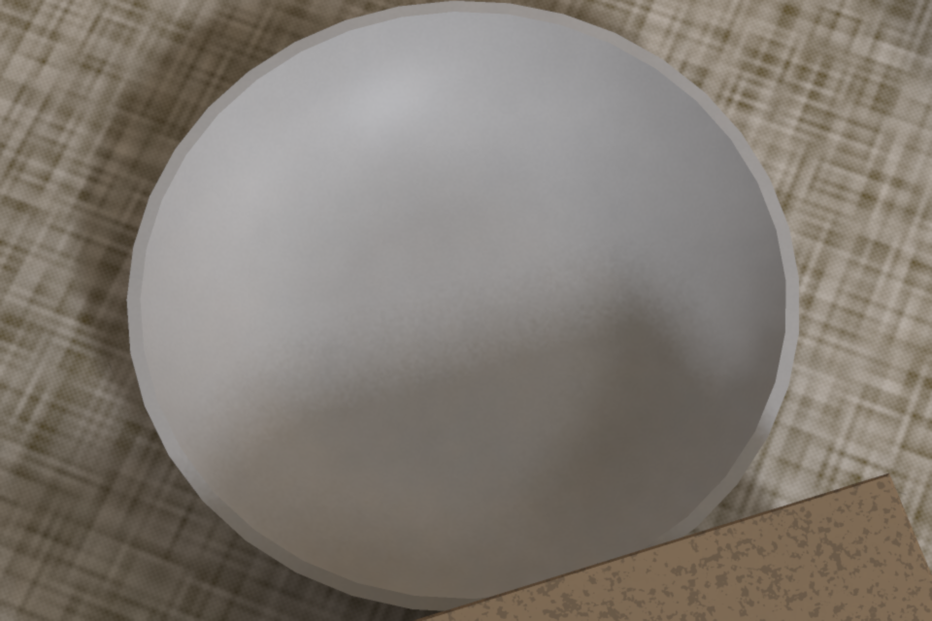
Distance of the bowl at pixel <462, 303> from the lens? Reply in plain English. 58.1 centimetres, roughly.
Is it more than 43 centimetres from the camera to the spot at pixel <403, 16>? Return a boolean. true
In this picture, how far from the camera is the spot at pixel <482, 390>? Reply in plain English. It's roughly 57.2 centimetres from the lens.
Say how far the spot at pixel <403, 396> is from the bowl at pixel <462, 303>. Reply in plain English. The distance is about 2.7 centimetres.
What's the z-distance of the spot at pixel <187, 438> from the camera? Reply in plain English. About 54.5 centimetres from the camera.
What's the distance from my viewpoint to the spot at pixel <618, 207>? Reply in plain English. Roughly 58.8 centimetres.
